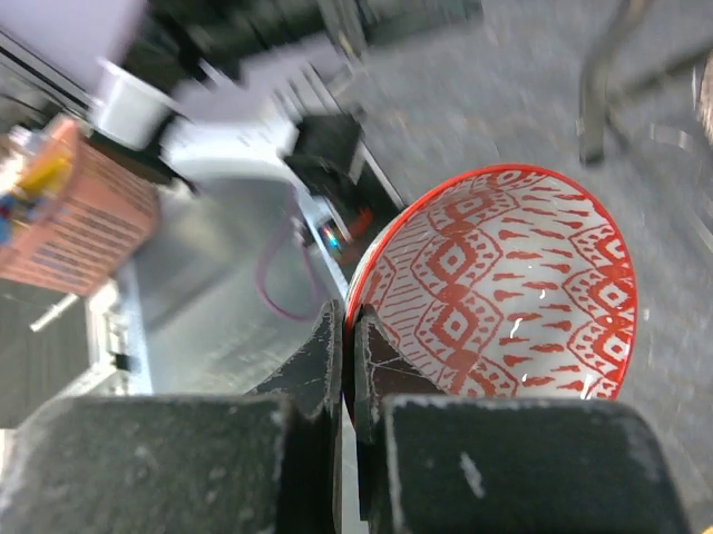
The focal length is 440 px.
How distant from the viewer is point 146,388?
656 mm

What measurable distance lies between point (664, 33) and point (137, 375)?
0.828 meters

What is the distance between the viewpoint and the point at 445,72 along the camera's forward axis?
0.603m

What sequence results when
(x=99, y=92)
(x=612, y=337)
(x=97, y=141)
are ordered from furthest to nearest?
(x=99, y=92) → (x=97, y=141) → (x=612, y=337)

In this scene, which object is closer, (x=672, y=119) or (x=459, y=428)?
(x=459, y=428)

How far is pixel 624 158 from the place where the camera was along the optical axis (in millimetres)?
446

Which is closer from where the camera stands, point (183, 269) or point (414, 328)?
point (414, 328)

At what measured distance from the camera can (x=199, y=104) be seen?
0.728 metres

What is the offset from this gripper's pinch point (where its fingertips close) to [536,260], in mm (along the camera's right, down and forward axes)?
(75, -20, 27)

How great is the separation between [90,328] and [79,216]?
215mm

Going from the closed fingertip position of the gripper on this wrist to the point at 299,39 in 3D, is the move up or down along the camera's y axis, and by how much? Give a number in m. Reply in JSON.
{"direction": "up", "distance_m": 0.189}

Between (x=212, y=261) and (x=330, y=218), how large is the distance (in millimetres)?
220

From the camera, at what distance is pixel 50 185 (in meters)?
0.717

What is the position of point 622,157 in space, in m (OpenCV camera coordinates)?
(0.276, -0.116, 0.448)

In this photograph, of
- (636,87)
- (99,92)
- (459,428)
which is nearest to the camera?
(459,428)

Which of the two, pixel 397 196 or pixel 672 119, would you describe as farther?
pixel 397 196

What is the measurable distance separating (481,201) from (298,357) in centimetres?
9.9

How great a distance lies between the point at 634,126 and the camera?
1.486 feet

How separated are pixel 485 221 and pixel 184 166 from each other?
50.1cm

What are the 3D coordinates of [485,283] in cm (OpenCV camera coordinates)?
(5.3, 0.6, 17.8)

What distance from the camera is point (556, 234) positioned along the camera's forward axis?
17.1 cm

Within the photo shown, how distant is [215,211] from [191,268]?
0.103 meters

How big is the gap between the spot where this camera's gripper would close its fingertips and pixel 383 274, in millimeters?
23

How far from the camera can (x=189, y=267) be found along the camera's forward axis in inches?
27.96

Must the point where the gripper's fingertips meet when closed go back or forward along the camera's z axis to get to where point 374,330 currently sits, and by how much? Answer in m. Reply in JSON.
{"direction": "back", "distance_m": 0.034}

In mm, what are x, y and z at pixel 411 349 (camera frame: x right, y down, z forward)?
(22, 32, 172)

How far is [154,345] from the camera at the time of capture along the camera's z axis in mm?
684
